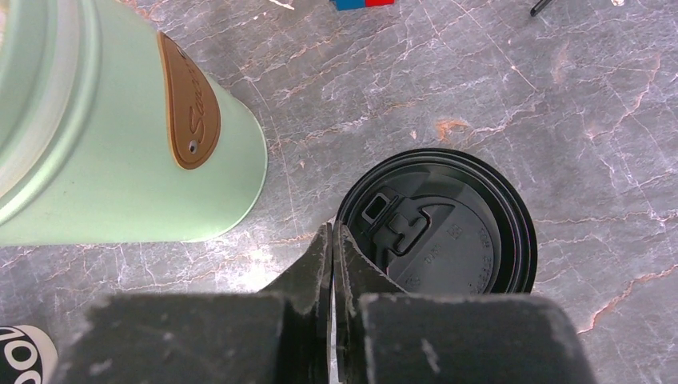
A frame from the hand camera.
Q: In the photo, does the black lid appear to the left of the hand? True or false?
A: False
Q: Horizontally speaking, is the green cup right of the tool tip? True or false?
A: False
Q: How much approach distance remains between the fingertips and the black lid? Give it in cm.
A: About 1.7 cm
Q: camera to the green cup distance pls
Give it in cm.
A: About 10.2 cm
